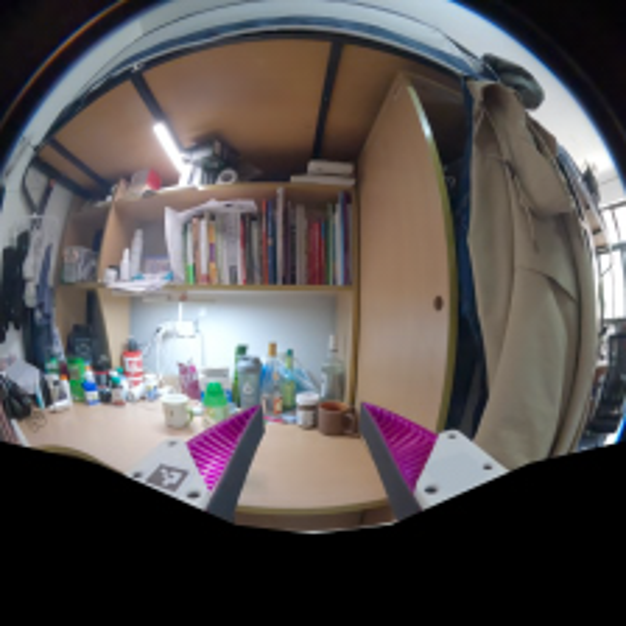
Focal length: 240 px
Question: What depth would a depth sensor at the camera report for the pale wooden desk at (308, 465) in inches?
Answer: 20.7 inches

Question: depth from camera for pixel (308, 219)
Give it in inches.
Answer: 32.4 inches

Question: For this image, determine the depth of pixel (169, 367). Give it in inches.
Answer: 41.7 inches

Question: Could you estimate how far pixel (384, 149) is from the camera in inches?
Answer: 20.5 inches

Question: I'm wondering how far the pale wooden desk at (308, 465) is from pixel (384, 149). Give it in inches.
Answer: 32.9 inches

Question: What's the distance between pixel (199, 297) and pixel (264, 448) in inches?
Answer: 30.6 inches

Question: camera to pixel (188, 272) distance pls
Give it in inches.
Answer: 30.1 inches

